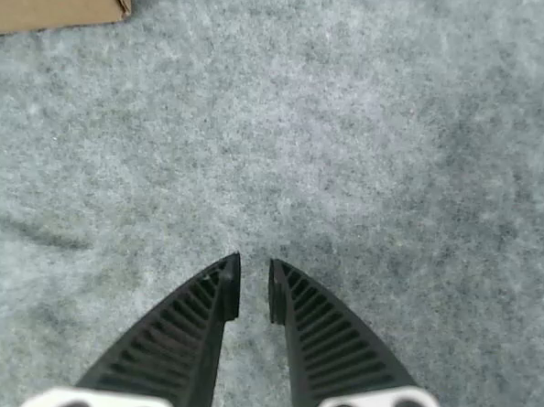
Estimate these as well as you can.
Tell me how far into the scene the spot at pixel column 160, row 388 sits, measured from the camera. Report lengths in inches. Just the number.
3.1
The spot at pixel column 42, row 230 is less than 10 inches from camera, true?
Yes
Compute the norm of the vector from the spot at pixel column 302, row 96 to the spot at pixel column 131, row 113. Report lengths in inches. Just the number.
2.5
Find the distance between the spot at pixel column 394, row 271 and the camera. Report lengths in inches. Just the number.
5.6
